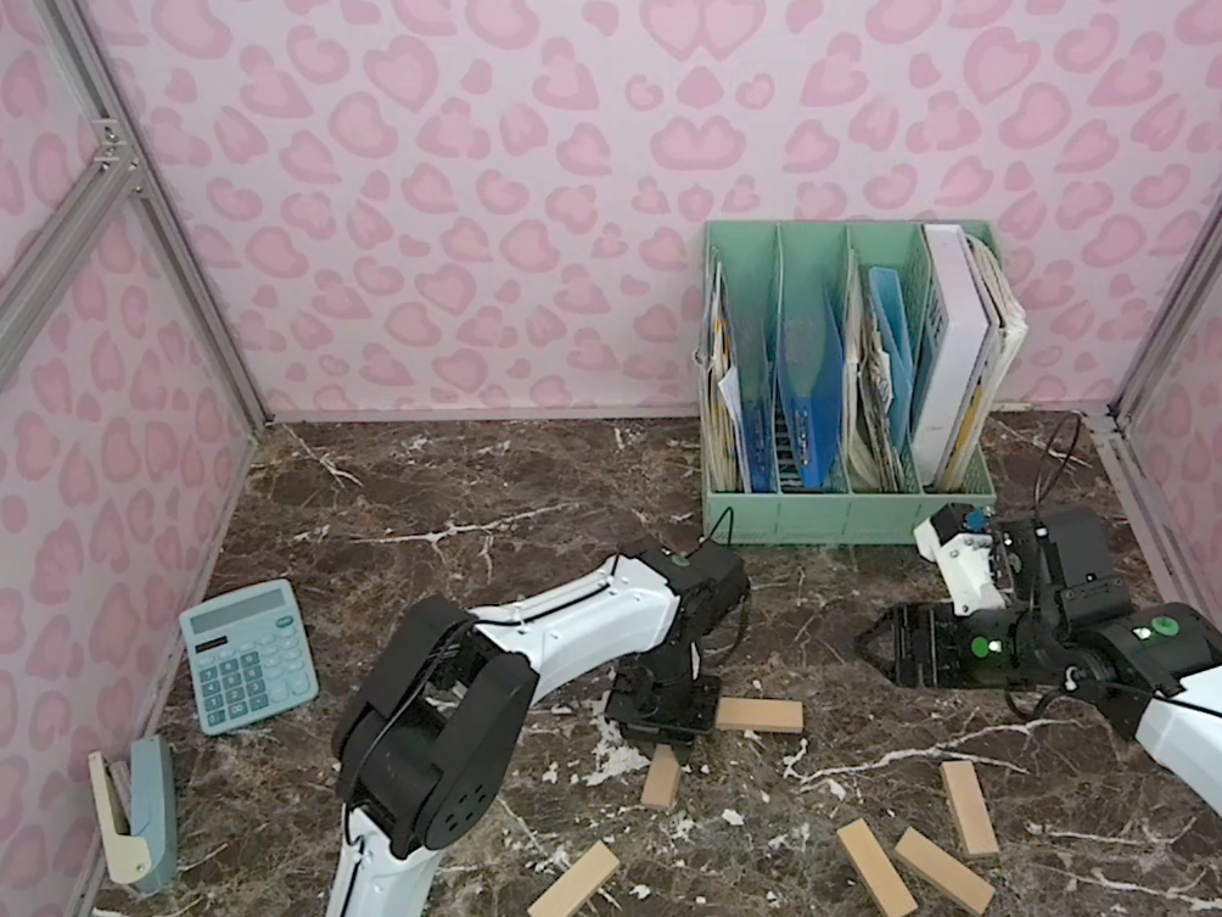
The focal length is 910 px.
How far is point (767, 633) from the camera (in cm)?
102.0
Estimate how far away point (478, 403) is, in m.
1.271
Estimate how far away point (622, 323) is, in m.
1.163
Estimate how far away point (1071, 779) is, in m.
0.909
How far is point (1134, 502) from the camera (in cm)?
116.2
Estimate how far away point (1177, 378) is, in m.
1.177
